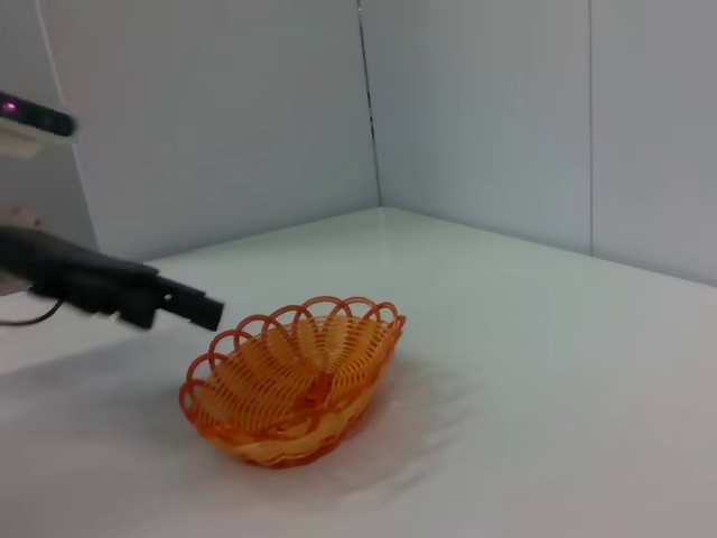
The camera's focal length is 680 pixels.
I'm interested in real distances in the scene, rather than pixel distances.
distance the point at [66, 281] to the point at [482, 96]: 0.521 meters.
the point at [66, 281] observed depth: 0.437 meters.
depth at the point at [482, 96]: 0.787 meters.
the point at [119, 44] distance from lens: 0.834 meters.
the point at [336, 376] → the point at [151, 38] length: 0.592 meters.
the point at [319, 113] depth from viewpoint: 0.984 meters.
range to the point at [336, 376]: 0.447 meters.
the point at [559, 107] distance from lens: 0.685 meters.
